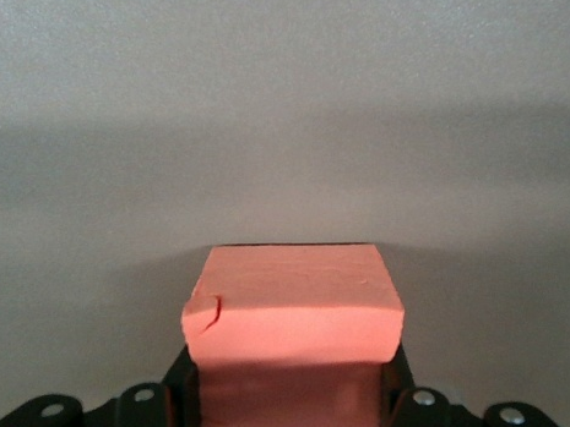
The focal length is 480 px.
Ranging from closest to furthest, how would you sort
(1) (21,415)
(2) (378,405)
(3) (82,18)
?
(1) (21,415)
(2) (378,405)
(3) (82,18)

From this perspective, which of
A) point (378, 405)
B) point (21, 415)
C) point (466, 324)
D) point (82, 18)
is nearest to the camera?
point (21, 415)

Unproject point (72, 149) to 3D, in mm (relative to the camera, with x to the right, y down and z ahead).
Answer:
(-77, -23, 179)

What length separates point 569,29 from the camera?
161 millimetres

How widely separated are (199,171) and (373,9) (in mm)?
86

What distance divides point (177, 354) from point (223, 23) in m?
0.13

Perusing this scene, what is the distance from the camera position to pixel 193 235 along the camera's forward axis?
188 millimetres

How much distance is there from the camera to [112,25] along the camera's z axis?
0.17m

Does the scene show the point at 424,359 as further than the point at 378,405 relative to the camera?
Yes

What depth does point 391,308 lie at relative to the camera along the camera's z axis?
0.427ft

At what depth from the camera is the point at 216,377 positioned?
0.14m

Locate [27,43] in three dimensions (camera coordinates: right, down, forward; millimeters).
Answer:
(-88, -59, 168)

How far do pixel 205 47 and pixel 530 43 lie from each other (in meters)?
0.12

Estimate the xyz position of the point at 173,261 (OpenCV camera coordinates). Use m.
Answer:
(-0.043, 0.019, 0.192)

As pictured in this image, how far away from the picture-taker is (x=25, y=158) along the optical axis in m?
0.18

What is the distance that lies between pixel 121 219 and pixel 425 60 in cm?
12.8

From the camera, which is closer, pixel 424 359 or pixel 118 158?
pixel 118 158

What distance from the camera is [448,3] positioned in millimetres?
159

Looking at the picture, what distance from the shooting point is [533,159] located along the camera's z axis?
0.18 metres

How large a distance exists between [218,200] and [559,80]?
0.446ft

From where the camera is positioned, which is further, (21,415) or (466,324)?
(466,324)

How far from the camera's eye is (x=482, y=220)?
7.23 inches

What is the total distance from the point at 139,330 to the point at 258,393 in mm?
82
